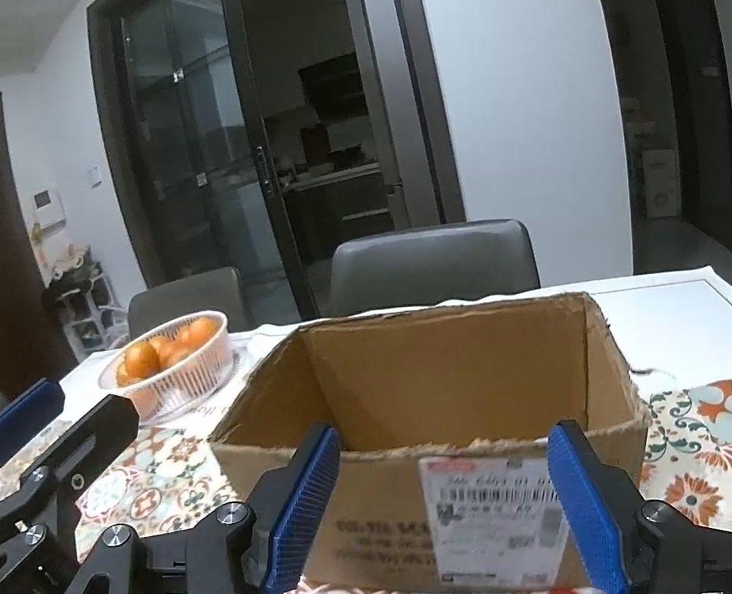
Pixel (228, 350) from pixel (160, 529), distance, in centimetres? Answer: 34.3 centimetres
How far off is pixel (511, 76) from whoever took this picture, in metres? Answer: 1.184 metres
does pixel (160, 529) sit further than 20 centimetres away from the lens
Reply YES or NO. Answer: YES
